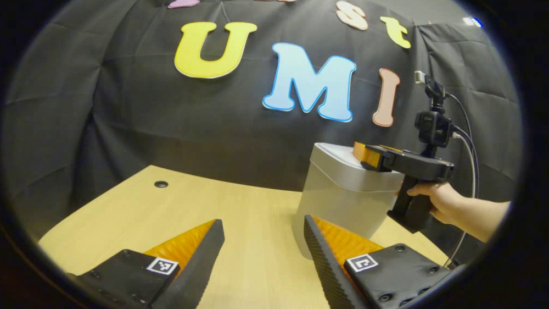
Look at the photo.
Distance of the garbage bin at column 344, row 199 from the lens? Round it.
Answer: around 12 inches
How far away from the viewer does the surface at column 239, row 139 sit? Round it.
Answer: around 28 inches
The surface at column 111, row 165 and the surface at column 365, row 202: which of them is farther from the lens?
Answer: the surface at column 111, row 165
Estimate the distance from the camera to the surface at column 341, row 114. Round it.
Answer: around 29 inches
Which is the far one, the surface at column 361, row 246 or the surface at column 308, row 25?
Answer: the surface at column 308, row 25
Tell me how far into the scene the surface at column 269, row 103 sits, measured from the camera. Round it.
Answer: around 27 inches
Estimate how far the surface at column 239, row 139 lies from the garbage bin at column 344, row 199 in the physical scene. Round it.
Answer: around 21 inches
